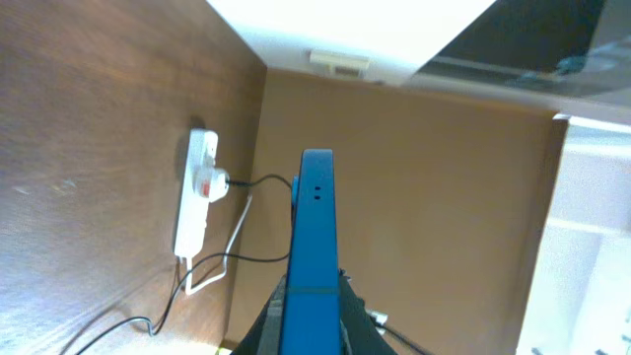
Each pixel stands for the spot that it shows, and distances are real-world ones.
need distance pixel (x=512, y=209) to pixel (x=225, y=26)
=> 803 millimeters.
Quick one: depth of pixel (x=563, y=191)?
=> 2212 millimeters.
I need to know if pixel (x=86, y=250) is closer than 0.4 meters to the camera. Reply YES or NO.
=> YES.
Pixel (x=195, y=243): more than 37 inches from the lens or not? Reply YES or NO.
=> NO.
